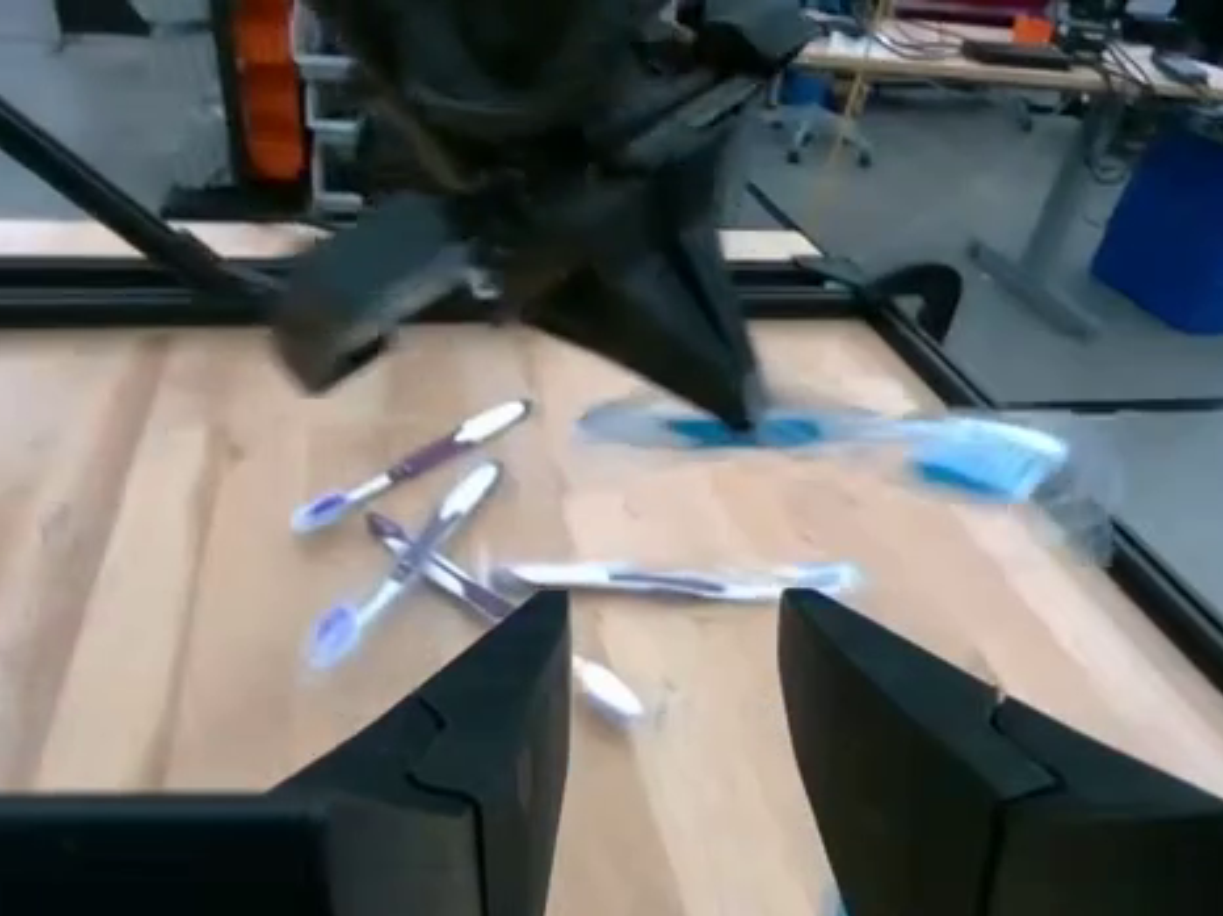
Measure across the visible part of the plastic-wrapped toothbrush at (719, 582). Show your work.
Real size ~ 19.4 cm
Edges: (494, 582), (856, 582)
Size in the image = 856 - 494 = 362 px
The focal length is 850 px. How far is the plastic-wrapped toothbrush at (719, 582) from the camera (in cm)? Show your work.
Depth = focal length * real size / size in the image = 850 * 19.4 / 362 = 45.6 cm
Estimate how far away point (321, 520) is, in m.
0.45
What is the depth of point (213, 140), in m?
2.47
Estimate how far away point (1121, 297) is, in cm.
306.6
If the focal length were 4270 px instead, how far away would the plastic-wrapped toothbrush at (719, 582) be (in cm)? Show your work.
Depth = focal length * real size / size in the image = 4270 * 19.4 / 362 = 228.8 cm
